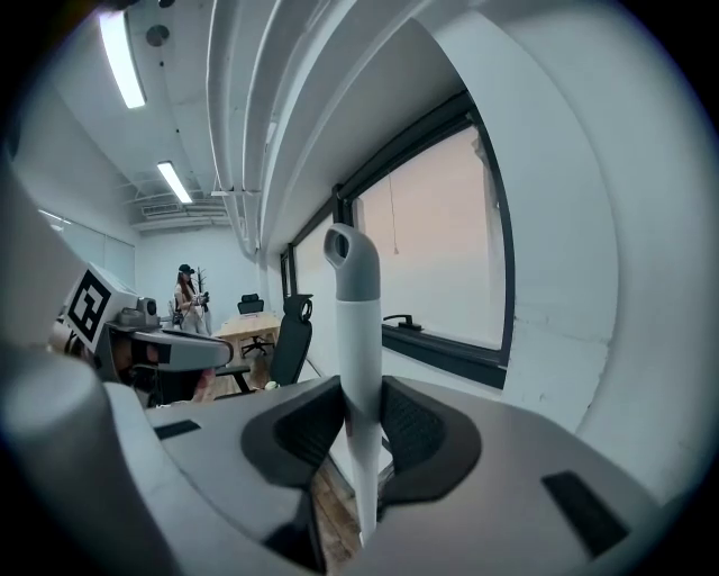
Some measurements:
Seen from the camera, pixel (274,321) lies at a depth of two hundred one centimetres.
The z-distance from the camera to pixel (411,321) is seventy-two centimetres.
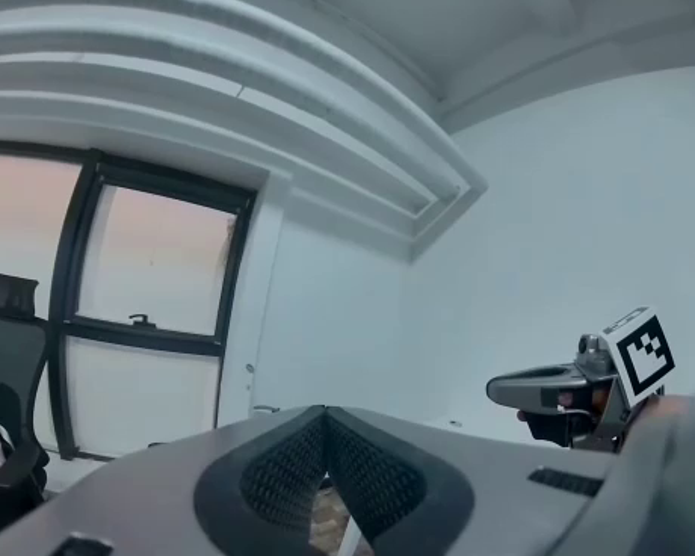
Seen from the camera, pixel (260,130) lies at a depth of one hundred centimetres.
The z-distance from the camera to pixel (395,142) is one hundred two centimetres.
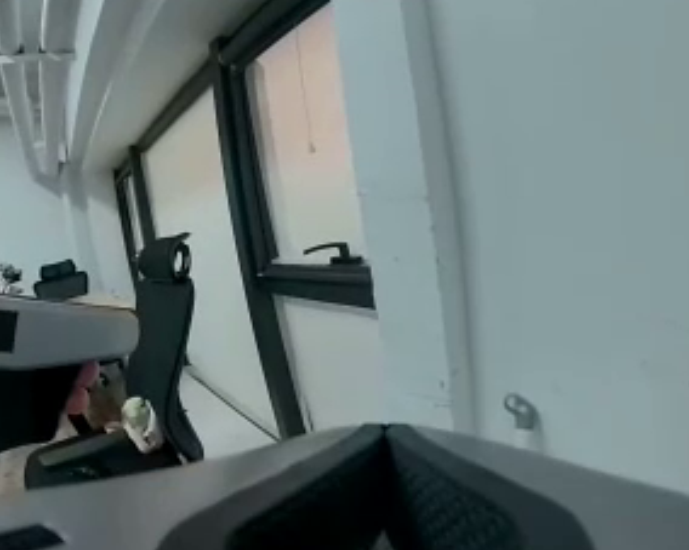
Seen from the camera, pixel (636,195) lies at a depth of twenty-five centimetres.
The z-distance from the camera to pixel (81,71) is one hundred fifty-eight centimetres.
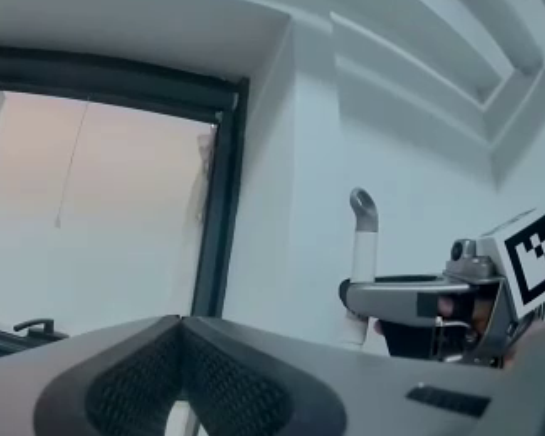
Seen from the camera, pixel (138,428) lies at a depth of seven centimetres.
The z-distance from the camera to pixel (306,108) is forty-eight centimetres.
